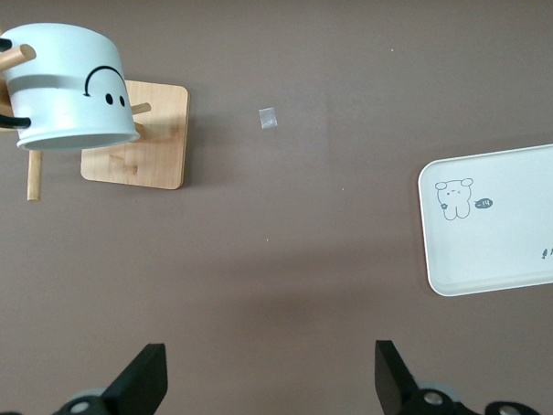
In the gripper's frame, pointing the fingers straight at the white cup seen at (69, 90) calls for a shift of 17 centimetres left and 15 centimetres up.
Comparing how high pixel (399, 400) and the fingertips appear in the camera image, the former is lower.
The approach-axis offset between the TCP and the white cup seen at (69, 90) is 13 centimetres.
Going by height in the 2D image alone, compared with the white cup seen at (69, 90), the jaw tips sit lower.
